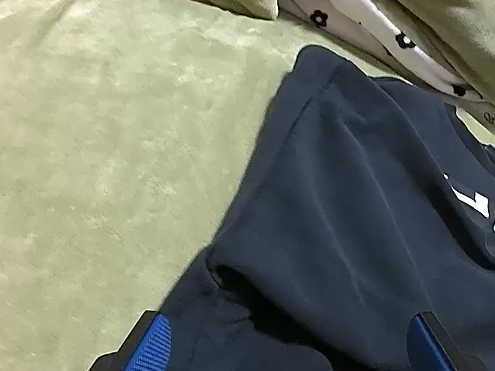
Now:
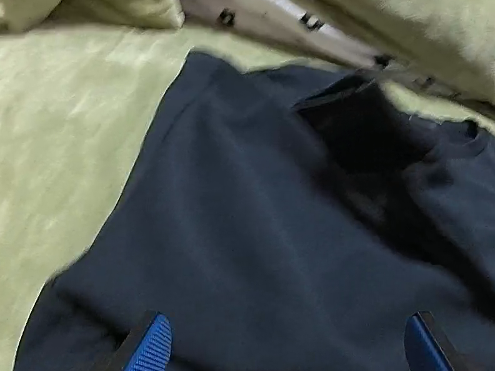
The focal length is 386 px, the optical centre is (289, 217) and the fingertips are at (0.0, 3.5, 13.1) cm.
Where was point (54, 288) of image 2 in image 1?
[209, 261]
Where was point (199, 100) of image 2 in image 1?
[320, 97]
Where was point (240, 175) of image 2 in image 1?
[367, 178]
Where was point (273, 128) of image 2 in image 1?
[393, 138]
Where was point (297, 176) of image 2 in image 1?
[413, 188]
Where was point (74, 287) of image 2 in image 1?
[233, 263]
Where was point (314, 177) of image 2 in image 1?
[425, 191]
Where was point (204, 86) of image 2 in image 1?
[324, 83]
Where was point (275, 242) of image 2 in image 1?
[404, 246]
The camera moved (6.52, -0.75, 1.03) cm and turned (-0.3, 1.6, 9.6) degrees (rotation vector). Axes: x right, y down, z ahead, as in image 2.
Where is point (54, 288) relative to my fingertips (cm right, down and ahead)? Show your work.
Same point in image 1: (209, 261)
Lens distortion: too large to triangulate
Estimated depth ≈ 14.2 cm
Right of the camera ≈ -10.1 cm
Down from the camera ≈ 3.0 cm
From the fingertips = (right, down, depth) − fingertips = (-10.1, 3.0, 14.2) − (0.0, 3.5, 13.1) = (-10.1, -0.5, 1.1) cm
Is that point where the fingertips would close? no
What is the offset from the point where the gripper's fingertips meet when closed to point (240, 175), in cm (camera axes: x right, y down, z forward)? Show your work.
Same point in image 1: (367, 178)
Lens distortion: small
Corrected for the turn = (367, 178) rotated by (0.3, -1.6, -9.6) degrees = (348, 165)
Disparity in x = 348 − 240 = 108 px
Pixels from centre = 348 − 289 = 59 px
Depth = (focal length × move right − pixels from centre × move ahead) / disparity = (386 × 6.52 − 59 × 1.03) / 108 = (2516.72 − 60.77) / 108 = 2455.95 / 108 = 22.7 cm
Right of the camera = (x − centre x) × depth / focal length = (240 − 289) × 22.7 / 386 = -2.9 cm
Down from the camera = (y − centre y) × depth / focal length = (175 − 217) × 22.7 / 386 = -2.5 cm
From the fingertips = (right, down, depth) − fingertips = (-2.9, -2.5, 22.7) − (0.0, 3.5, 13.1) = (-2.9, -6.0, 9.6) cm
Is that point where the fingertips would close? no
